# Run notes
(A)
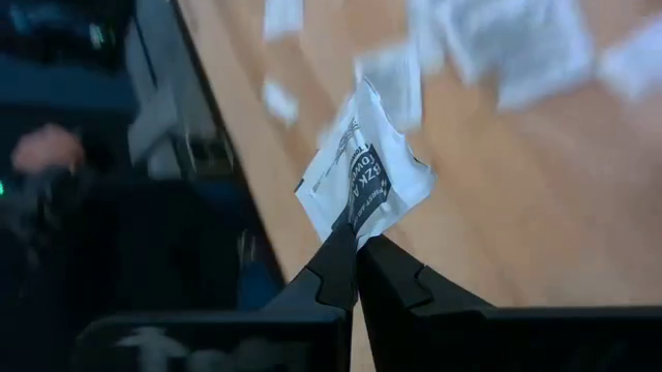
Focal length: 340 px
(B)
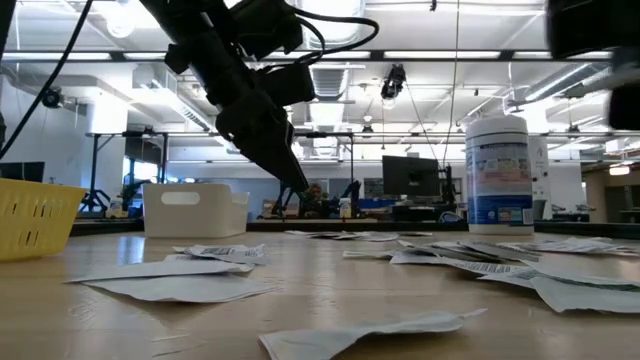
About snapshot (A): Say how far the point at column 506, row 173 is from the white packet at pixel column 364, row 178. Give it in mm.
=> 123 mm.
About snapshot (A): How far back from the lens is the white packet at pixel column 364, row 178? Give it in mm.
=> 100 mm.
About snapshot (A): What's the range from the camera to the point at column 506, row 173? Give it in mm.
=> 186 mm.
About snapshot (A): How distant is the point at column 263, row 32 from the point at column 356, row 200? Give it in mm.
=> 291 mm.
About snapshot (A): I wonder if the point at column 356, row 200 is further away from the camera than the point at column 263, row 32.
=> No.
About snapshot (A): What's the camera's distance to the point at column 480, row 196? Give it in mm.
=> 196 mm.
